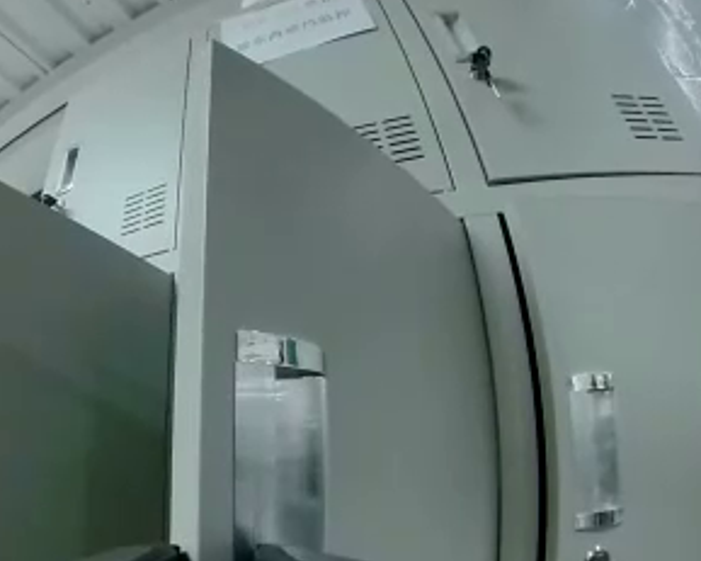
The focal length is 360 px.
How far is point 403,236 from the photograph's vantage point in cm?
21.0

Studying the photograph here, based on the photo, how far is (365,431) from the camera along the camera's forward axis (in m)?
0.139

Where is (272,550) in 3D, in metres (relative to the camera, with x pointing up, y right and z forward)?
(-0.077, -0.018, 0.087)

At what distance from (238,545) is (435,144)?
0.382 m

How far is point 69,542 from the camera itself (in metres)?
0.165

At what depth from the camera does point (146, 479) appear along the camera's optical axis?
260mm

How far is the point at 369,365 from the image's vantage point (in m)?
0.152

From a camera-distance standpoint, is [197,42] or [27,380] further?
[197,42]

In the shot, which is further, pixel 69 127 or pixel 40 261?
pixel 69 127

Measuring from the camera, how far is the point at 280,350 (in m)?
0.121

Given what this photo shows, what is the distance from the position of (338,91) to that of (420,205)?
25.6 cm

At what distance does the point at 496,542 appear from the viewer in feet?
0.789

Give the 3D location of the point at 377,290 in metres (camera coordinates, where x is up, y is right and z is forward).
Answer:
(-0.004, 0.012, 0.171)

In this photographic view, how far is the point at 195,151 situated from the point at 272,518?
0.137 m

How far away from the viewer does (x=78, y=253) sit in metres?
0.248

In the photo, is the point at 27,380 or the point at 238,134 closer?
the point at 238,134

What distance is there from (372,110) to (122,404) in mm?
395

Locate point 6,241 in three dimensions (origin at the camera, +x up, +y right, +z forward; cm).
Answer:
(4.1, -23.0, 18.3)

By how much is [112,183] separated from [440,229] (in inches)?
17.23

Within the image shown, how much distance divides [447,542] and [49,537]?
0.854 ft

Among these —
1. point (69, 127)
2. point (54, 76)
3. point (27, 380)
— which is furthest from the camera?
point (54, 76)

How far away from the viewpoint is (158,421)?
29.5 centimetres

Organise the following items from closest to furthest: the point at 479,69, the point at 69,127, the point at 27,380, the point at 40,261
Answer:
the point at 27,380
the point at 40,261
the point at 479,69
the point at 69,127
